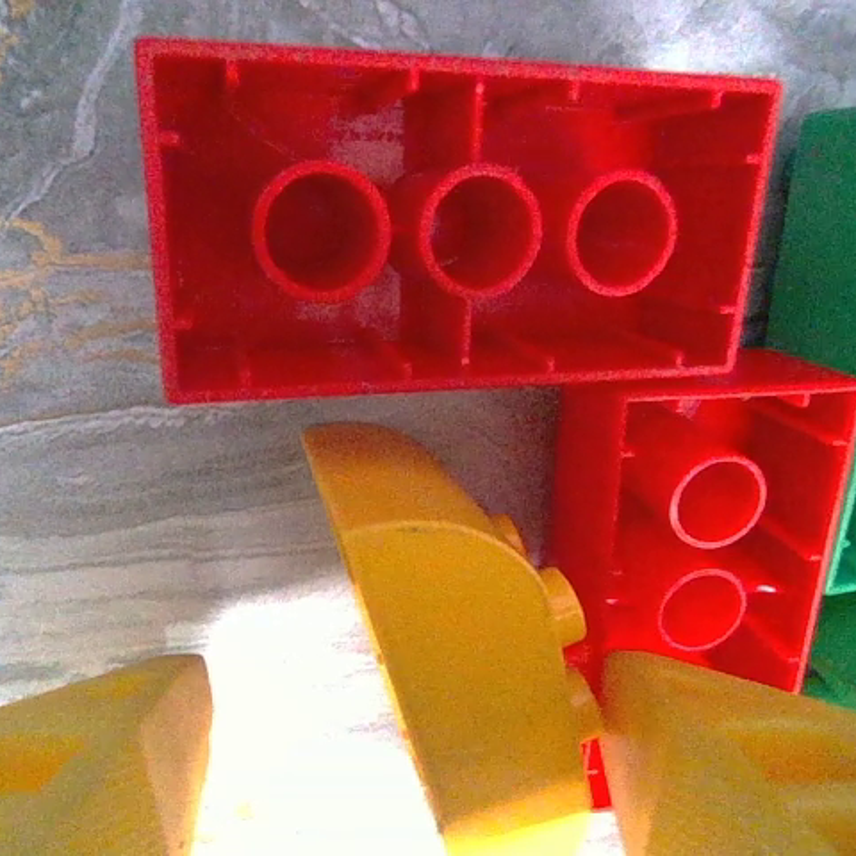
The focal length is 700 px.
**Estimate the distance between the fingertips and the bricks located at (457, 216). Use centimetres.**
6.1 centimeters

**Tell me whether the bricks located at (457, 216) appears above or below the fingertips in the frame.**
above

